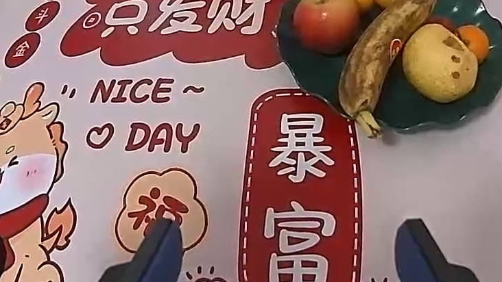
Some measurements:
If the photo is rotated 90 degrees clockwise, which ends up farther right: the yellow pear or the red apple?
Options: the yellow pear | the red apple
-> the red apple
Poking the yellow pear so it drifts toward the red apple: right or left side, as the camera sees it?
Options: right | left
-> right
Of the red apple or the yellow pear, which one would someone be wrong to call the one on the right in this photo?
Options: the yellow pear | the red apple
-> the red apple
If the photo were flipped vertically, which side would the browned banana be on, left or right?
Options: left | right
-> right
If I add a logo on one half, which half makes it overlap the part of the dark green plate at column 489, row 84, left or right?
Options: right | left
-> right
